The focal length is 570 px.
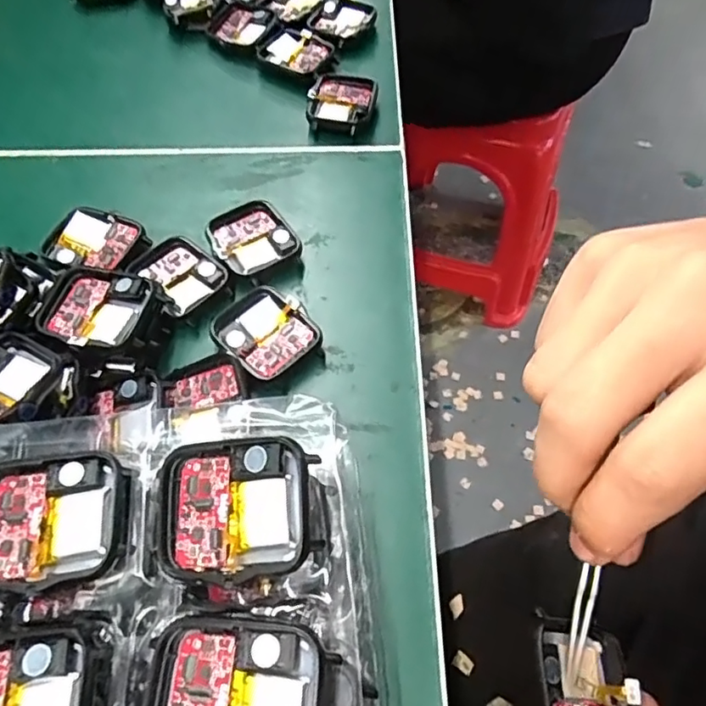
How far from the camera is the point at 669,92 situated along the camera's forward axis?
137.4cm

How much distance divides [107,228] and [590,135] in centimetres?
137.1

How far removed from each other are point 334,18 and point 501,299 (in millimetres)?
799

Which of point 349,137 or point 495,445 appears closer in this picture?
point 349,137

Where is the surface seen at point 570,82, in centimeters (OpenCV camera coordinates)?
(28.1, -34.9, 73.8)

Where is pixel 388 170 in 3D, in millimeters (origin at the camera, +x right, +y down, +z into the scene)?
(19, -101, 315)

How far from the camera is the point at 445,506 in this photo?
92.9 centimetres

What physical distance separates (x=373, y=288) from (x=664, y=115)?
4.797ft

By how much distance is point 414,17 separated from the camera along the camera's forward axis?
2.211 feet

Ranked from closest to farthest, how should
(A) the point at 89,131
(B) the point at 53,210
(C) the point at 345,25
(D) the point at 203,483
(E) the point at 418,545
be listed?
(D) the point at 203,483, (E) the point at 418,545, (B) the point at 53,210, (A) the point at 89,131, (C) the point at 345,25

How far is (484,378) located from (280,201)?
0.824 metres

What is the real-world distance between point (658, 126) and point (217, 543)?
1.610 metres

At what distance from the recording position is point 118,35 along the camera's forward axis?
0.388 metres

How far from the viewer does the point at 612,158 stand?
4.652ft

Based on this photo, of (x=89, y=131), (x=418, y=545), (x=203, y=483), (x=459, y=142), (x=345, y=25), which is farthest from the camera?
(x=459, y=142)

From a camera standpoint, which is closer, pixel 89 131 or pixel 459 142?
pixel 89 131

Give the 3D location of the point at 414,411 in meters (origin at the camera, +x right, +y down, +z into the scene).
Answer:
(0.026, 0.025, 0.241)

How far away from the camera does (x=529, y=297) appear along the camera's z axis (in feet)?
3.775

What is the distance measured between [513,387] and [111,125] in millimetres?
857

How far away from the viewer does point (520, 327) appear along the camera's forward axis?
3.768ft

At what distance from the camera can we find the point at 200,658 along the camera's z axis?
144mm

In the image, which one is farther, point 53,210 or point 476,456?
point 476,456

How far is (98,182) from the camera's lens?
0.311 m
